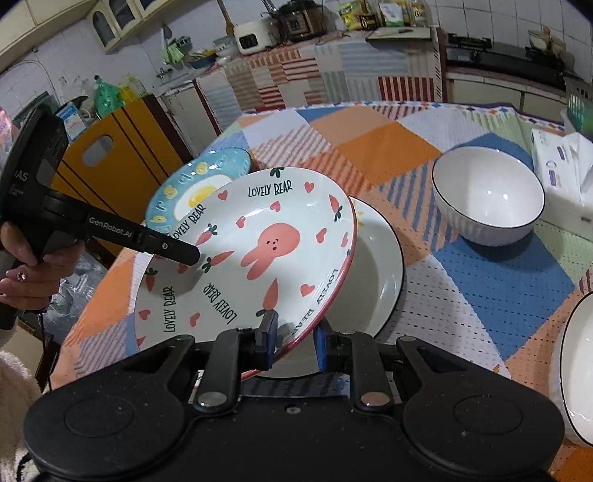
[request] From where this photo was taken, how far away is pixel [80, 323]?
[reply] ~0.351 metres
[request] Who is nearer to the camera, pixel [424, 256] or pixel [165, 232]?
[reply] pixel [424, 256]
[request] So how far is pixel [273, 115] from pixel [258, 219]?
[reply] ~0.432 metres
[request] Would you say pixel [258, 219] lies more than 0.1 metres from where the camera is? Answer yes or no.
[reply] yes
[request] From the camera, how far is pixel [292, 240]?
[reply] ~0.200 metres
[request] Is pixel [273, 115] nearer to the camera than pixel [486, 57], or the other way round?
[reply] pixel [273, 115]
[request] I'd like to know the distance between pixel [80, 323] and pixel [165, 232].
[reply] ~0.224 metres
